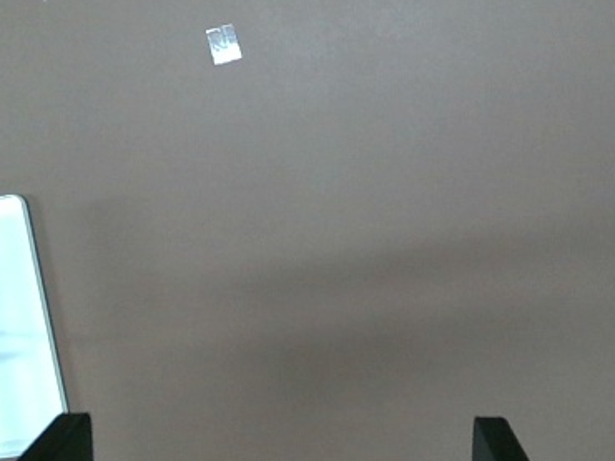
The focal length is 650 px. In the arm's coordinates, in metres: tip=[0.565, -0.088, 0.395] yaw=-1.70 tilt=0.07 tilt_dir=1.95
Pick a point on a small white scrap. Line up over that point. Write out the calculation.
Small white scrap: pixel (226, 52)
Where the gripper would land: (342, 199)
Gap right in the picture ~ -0.099 m
Gap up in the picture ~ 0.130 m
Picture right, in the arm's axes = (cos(yaw), sin(yaw)) = (cos(-1.70), sin(-1.70)) = (-0.129, -0.992)
Picture up, in the arm's axes = (-sin(yaw), cos(yaw)) = (0.992, -0.129)
Move = gap right * picture right + gap up * picture up = -0.099 * (-0.129, -0.992) + 0.130 * (0.992, -0.129) = (0.142, 0.081) m
Target = tip + move = (0.565, -0.088) + (0.142, 0.081) = (0.707, -0.007) m
Length of the move = sqrt(0.142**2 + 0.081**2) = 0.163 m
Lined up before the move (within 0.02 m)? 0.163 >= 0.02, so no
